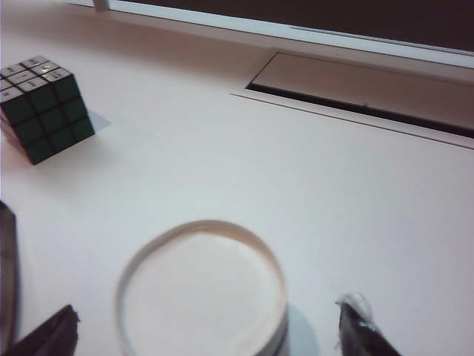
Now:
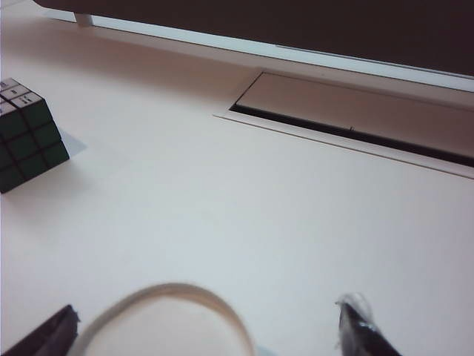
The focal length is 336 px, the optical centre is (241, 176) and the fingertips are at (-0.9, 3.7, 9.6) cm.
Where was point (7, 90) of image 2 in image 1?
[37, 66]
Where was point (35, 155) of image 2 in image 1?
[64, 128]
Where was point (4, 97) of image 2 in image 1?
[35, 72]
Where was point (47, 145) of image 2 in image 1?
[75, 119]
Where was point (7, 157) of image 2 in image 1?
[38, 129]
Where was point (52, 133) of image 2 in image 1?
[80, 108]
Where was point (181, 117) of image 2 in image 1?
[199, 95]
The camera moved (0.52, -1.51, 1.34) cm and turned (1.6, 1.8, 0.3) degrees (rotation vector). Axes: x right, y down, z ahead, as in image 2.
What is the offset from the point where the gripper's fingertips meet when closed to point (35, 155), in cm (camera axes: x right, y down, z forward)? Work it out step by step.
In image 1: (64, 128)
Lens distortion: small
Corrected for the turn = (64, 128) rotated by (-1.6, -1.8, -0.3) degrees = (51, 138)
Parallax in y = 138 - 155 = -17 px
Pixels from centre = 138 - 176 = -38 px
Depth = (focal length * move down - pixels from centre * move ahead) / parallax = (336 * (-1.51) - (-38) * 1.34) / (-17) = (-507.36 - (-50.92)) / (-17) = -456.44 / (-17) = 26.8 cm
Right of the camera = (x - centre x) * depth / focal length = (35 - 241) * 26.8 / 336 = -16.4 cm
Down from the camera = (y - centre y) * depth / focal length = (155 - 176) * 26.8 / 336 = -1.7 cm
From the fingertips = (right, down, depth) - fingertips = (-16.4, -1.7, 26.8) - (-0.9, 3.7, 9.6) = (-15.5, -5.4, 17.2) cm
Between the fingers? no
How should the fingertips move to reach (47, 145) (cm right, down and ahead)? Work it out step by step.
In image 1: (75, 119)
Lens distortion: small
Corrected for the turn = (75, 119) rotated by (-1.6, -1.8, -0.3) degrees = (62, 129)
Parallax in y = 129 - 145 = -16 px
Pixels from centre = 129 - 176 = -47 px
Depth = (focal length * move down - pixels from centre * move ahead) / parallax = (336 * (-1.51) - (-47) * 1.34) / (-16) = (-507.36 - (-62.98)) / (-16) = -444.38 / (-16) = 27.8 cm
Right of the camera: about -15.9 cm
Down from the camera: about -2.6 cm
From the fingertips = (right, down, depth) - fingertips = (-15.9, -2.6, 27.8) - (-0.9, 3.7, 9.6) = (-15.0, -6.3, 18.2) cm
Between the fingers? no
